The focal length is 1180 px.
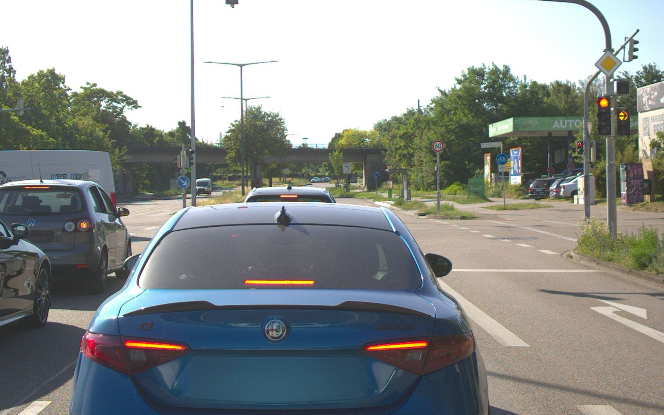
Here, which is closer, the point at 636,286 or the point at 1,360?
the point at 1,360

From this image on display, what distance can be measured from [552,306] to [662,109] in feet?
181

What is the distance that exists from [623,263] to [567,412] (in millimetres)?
14030

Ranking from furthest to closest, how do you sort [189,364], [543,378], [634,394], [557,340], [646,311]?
[646,311] → [557,340] → [543,378] → [634,394] → [189,364]

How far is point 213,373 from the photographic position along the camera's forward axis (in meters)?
4.41

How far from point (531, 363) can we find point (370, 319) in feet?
19.3

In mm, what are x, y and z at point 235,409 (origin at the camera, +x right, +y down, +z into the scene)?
(-362, 789, 4554)

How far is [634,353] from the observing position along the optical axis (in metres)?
11.0

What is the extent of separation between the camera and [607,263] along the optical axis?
22230 millimetres

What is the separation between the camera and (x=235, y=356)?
4.55 meters

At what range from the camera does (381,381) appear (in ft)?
15.1

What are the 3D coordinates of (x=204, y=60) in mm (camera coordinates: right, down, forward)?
(-6480, -7351, 61443)

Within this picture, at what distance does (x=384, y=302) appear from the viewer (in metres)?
4.93

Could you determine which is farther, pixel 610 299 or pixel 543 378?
pixel 610 299

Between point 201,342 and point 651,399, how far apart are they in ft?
16.3

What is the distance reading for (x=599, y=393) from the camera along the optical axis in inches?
351

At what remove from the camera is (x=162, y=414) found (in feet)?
15.1

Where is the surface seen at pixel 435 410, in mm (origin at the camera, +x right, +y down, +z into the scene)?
(412, 801, 4613)

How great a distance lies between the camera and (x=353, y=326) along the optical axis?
4.56 meters

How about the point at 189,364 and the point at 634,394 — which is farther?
the point at 634,394

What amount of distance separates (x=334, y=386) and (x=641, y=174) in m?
53.0

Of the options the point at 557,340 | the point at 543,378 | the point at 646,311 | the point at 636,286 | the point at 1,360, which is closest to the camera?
the point at 543,378

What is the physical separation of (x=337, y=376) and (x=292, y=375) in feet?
0.58
